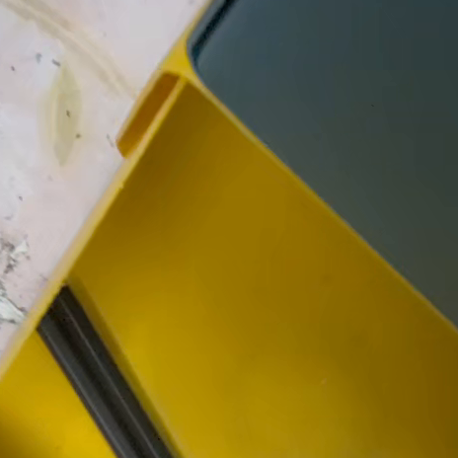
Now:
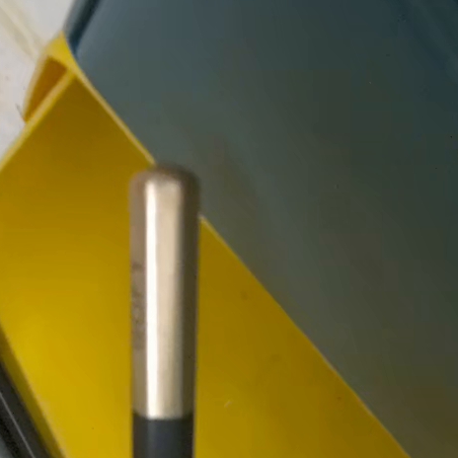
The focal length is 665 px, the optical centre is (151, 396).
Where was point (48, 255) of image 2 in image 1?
[148, 263]
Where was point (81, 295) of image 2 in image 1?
[180, 297]
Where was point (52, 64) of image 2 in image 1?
[166, 79]
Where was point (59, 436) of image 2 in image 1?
[172, 430]
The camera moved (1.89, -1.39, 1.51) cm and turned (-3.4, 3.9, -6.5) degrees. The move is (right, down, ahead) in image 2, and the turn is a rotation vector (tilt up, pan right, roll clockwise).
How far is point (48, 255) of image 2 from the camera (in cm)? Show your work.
Match in image 1: (148, 263)
Lens distortion: small, but non-square pixels can throw off triangulation
Depth ≈ 18.4 cm
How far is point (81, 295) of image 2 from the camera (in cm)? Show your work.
Match in image 1: (180, 297)
Lens distortion: small, but non-square pixels can throw off triangulation
Depth ≈ 18.9 cm
